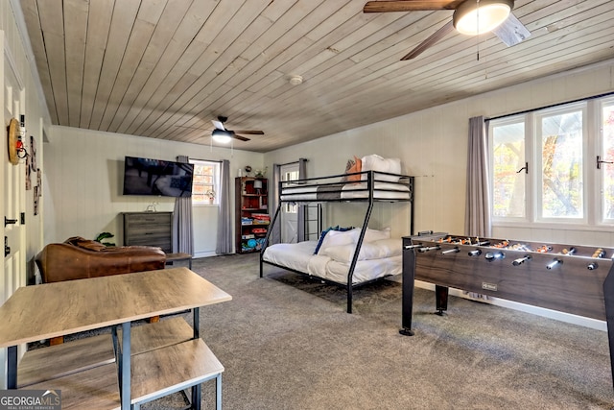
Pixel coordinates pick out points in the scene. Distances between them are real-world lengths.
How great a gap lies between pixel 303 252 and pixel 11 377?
3113 millimetres

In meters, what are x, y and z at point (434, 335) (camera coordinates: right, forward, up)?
(1.13, 2.52, -1.16)

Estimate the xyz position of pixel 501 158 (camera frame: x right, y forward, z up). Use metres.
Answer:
(2.38, 3.46, 0.56)

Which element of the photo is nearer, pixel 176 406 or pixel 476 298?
pixel 176 406

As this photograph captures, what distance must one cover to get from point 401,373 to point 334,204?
3.76 metres

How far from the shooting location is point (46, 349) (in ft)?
5.12

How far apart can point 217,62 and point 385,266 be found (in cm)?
299

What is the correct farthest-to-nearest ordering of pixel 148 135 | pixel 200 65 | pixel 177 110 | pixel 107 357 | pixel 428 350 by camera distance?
pixel 148 135 > pixel 177 110 > pixel 200 65 > pixel 428 350 > pixel 107 357

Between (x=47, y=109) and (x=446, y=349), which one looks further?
(x=47, y=109)

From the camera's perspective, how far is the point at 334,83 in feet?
10.4

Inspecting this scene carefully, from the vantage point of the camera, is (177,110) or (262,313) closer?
(262,313)

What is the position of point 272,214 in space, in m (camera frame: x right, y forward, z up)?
(-0.84, 7.00, -0.24)

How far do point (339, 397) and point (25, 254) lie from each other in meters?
2.68

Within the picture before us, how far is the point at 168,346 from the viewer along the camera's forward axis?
1605 mm

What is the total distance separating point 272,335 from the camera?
255cm

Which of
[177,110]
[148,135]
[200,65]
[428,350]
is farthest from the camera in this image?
[148,135]

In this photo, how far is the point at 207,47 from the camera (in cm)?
243

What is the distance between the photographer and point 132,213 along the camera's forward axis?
5180 mm

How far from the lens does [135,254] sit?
276cm

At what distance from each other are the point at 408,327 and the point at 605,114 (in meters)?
2.80

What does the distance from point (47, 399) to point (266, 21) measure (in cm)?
248

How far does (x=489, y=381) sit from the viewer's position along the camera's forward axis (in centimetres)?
188

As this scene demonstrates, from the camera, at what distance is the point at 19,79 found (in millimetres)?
2061
